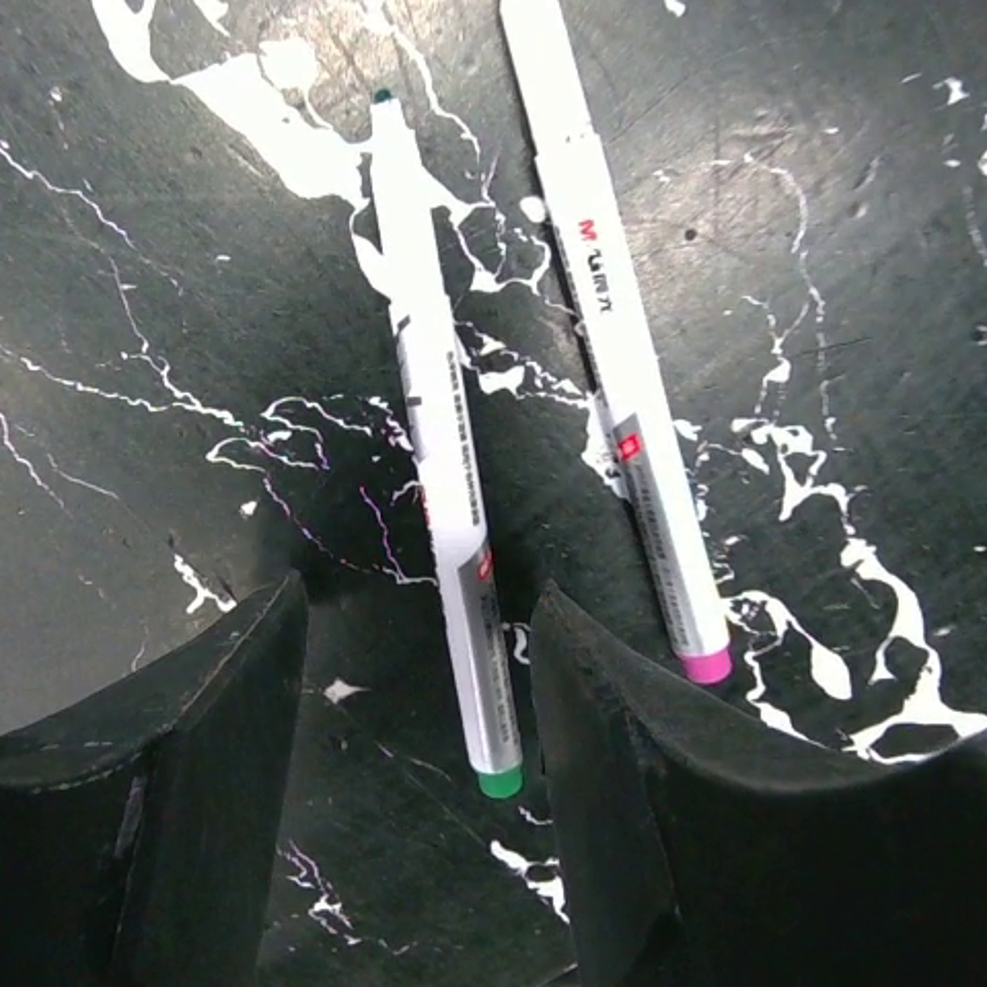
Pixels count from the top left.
### how much to nudge the hand left or right for the purple cap @ (710, 663)
Roughly 2.2 inches right.

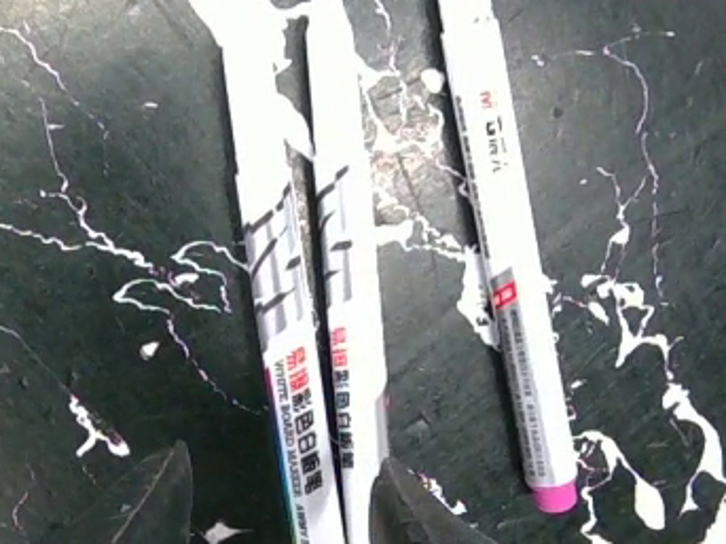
### how much to nudge the hand left or right for the white pen @ (473, 41)
Roughly 1.3 inches right.

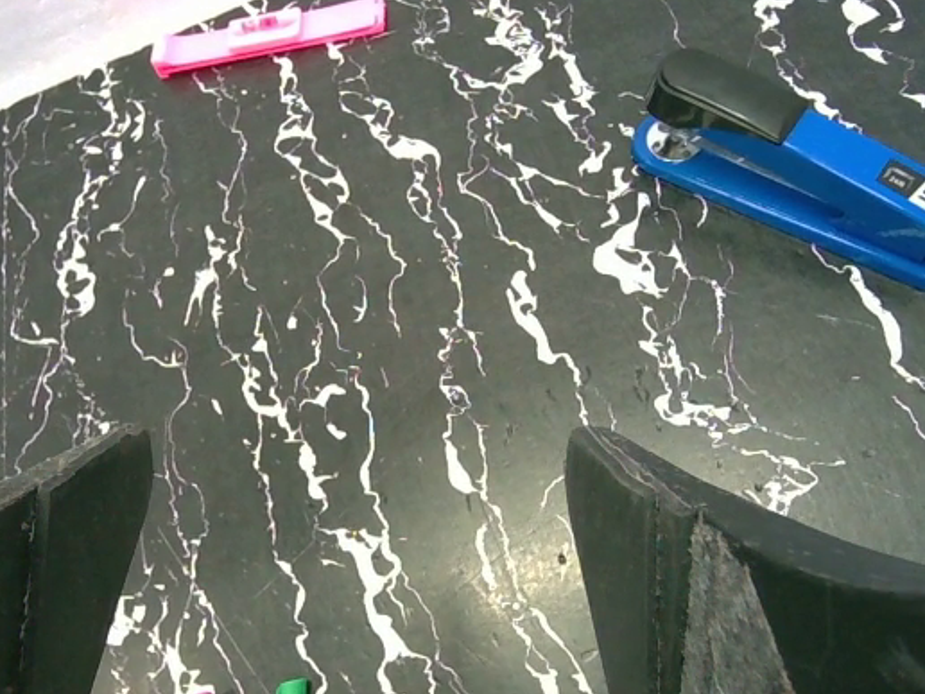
### how much to nudge the hand left or right for the green cap @ (293, 693)
Roughly 1.4 inches left.

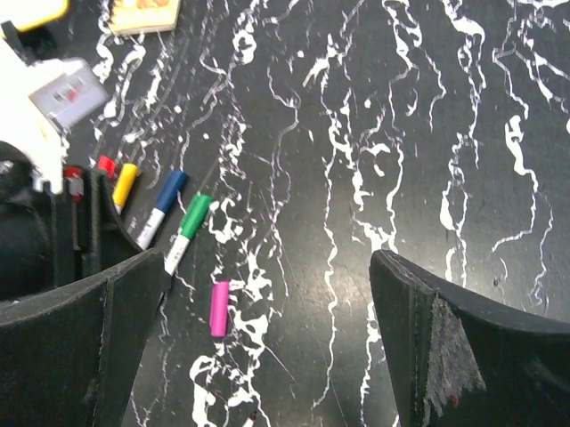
### how much to nudge the hand left or right for the purple cap @ (220, 293)
Roughly 1.7 inches left.

